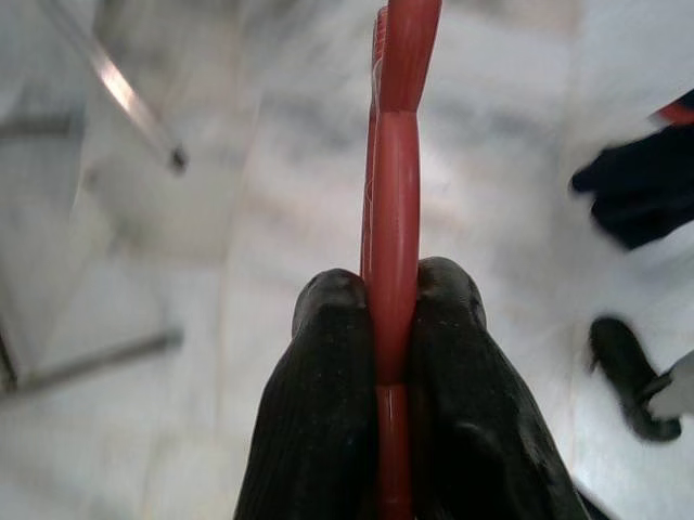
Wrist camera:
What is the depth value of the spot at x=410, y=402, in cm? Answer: It's 7 cm away.
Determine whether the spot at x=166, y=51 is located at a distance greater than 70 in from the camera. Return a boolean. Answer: false
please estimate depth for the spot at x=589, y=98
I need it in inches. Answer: Estimated at 30 in.
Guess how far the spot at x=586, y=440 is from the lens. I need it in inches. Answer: That's 25 in.
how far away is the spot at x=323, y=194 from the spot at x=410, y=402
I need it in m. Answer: Approximately 0.71 m.
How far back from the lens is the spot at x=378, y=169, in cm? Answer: 8 cm from the camera.
